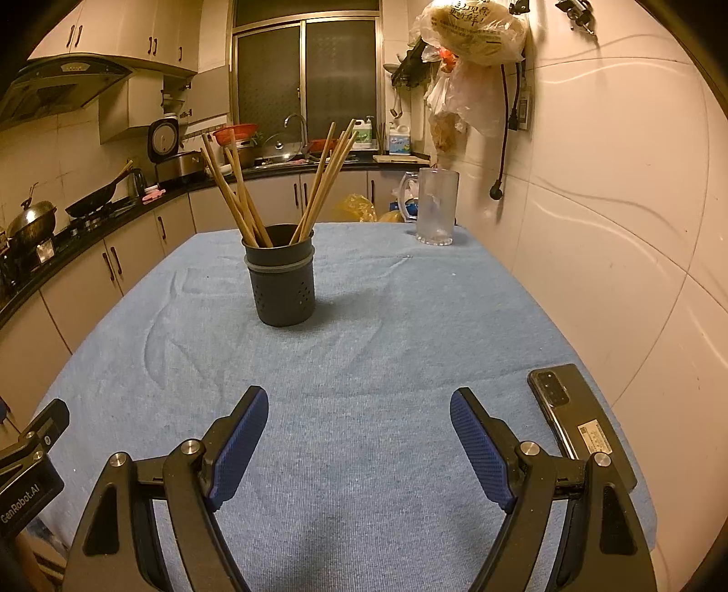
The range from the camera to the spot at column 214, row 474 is 2.4 inches.
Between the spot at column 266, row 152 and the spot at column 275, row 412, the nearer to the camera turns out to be the spot at column 275, row 412.
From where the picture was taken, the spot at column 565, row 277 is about 16.8 inches away.
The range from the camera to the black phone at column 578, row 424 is 7.1 inches.
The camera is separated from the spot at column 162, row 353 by 10.7 inches.
